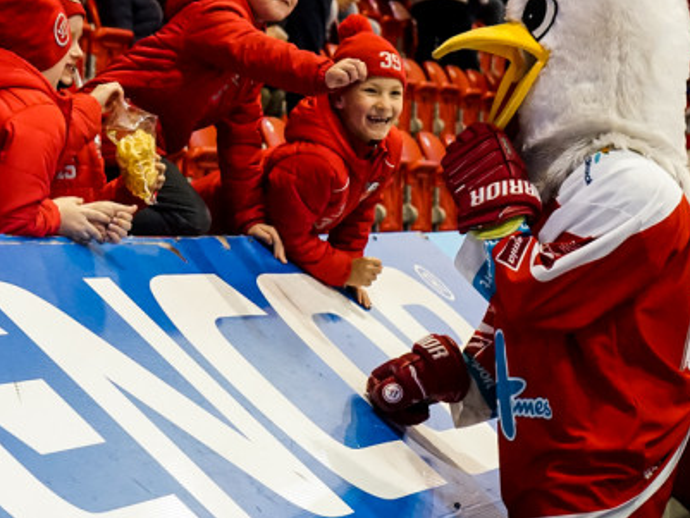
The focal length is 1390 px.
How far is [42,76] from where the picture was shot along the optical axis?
10.3 ft

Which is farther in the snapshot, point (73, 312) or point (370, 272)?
point (370, 272)

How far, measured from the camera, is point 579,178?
261 centimetres

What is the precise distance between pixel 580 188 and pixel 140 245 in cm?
91

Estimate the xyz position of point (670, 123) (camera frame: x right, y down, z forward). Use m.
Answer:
(0.64, -0.27, 2.75)

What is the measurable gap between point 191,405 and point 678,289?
93 cm

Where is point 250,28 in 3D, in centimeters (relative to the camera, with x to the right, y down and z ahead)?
(-27, -66, 392)

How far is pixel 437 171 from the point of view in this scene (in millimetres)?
8437

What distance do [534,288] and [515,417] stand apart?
0.27 metres

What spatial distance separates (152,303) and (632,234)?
3.01 feet

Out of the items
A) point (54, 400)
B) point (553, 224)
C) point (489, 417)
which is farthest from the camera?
point (489, 417)

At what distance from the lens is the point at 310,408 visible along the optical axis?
9.27ft

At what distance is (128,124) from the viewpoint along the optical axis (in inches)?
140

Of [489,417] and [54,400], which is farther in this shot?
[489,417]

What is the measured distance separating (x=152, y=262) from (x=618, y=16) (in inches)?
41.4

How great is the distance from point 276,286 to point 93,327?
2.83 ft

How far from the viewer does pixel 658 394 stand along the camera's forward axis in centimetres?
262

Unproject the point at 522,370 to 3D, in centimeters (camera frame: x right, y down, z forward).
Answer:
(33, 21, 262)

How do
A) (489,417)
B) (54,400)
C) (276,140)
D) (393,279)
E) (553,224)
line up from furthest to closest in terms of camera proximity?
(276,140) > (393,279) > (489,417) > (553,224) > (54,400)

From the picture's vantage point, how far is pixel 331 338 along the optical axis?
3.23 metres

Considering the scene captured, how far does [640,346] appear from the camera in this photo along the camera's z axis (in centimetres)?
258

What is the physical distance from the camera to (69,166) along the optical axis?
3.39 metres

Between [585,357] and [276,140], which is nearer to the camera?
[585,357]
